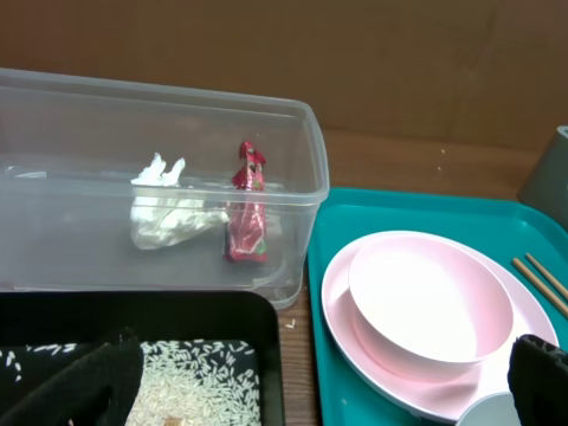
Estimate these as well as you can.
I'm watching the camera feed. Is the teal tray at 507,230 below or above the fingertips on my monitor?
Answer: In the picture, the teal tray at 507,230 is above the fingertips.
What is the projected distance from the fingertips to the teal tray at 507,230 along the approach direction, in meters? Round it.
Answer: About 0.32 meters along the axis.
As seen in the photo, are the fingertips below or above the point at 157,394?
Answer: The fingertips appear above the point at 157,394 in the photo.
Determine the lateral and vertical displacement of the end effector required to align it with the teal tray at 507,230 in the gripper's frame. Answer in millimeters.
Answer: Go 210 millimeters to the right and 142 millimeters down.
